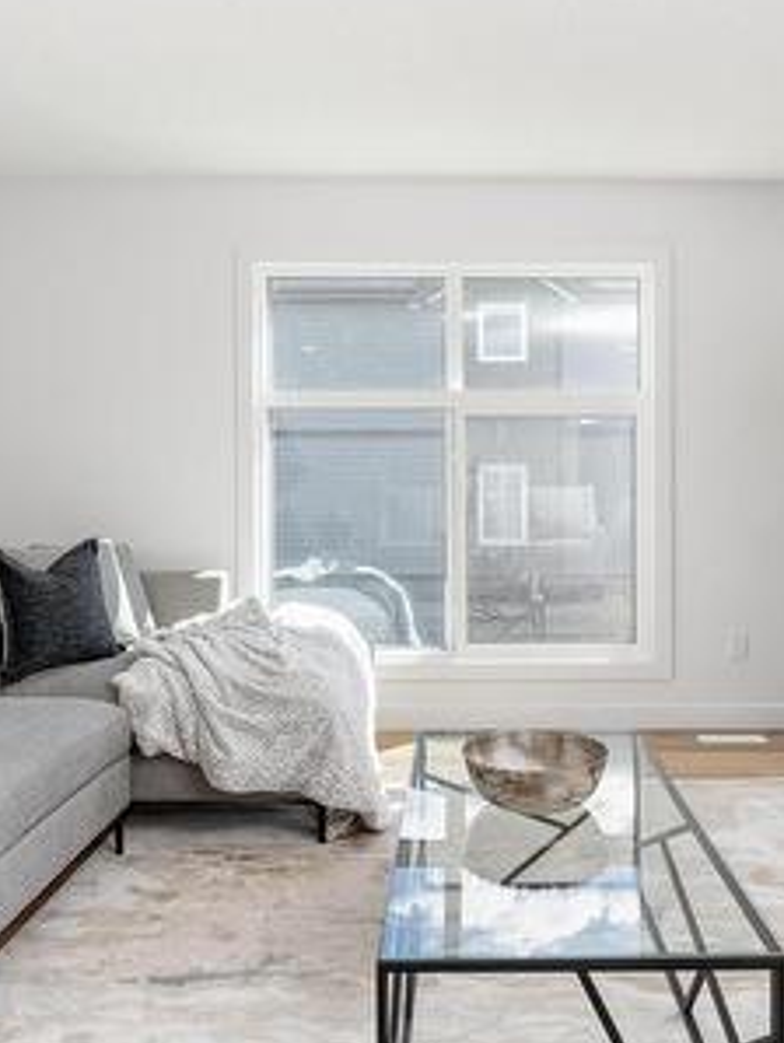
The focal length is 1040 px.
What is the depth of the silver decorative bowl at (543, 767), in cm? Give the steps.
Opposite edges: (461, 753), (607, 762)
Real size: about 32.0 cm
Apparent size = sqrt((607 - 461)^2 + (762 - 753)^2) = 146 px
Depth = focal length * real size / apparent size = 1040 * 32.0 / 146 = 227.9 cm
